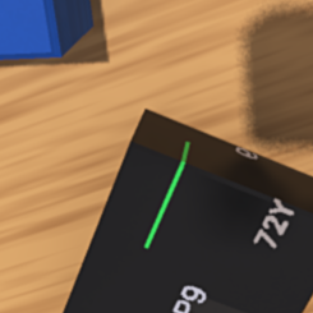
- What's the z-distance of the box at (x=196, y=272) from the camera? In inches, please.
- Its depth is about 5.7 inches.
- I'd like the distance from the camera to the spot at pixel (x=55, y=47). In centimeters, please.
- It's about 12.2 centimeters away.
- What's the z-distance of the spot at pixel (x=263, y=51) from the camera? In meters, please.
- 0.145 meters.
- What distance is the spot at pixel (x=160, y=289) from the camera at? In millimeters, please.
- Approximately 148 millimeters.
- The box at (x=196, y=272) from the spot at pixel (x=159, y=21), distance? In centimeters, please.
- About 5.6 centimeters.
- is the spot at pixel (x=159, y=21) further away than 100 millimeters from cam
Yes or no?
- Yes.
